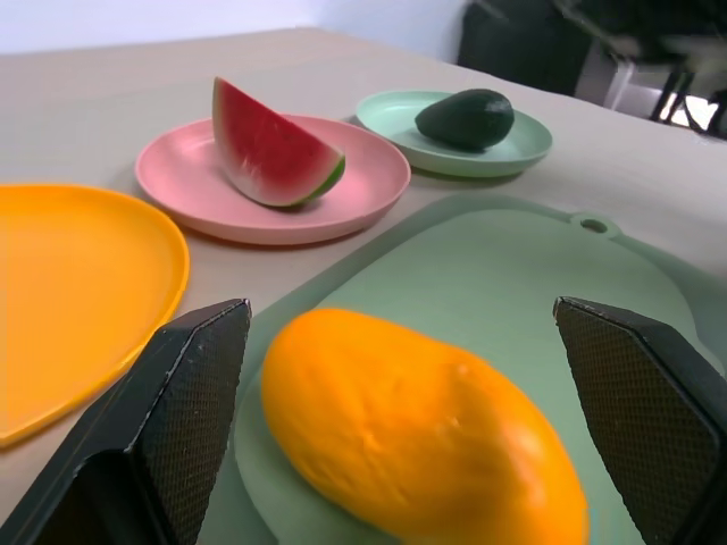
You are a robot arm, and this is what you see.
1. Would you mind estimating how wide the dark avocado is? Round it. Say it as you would aloud.
Three inches.
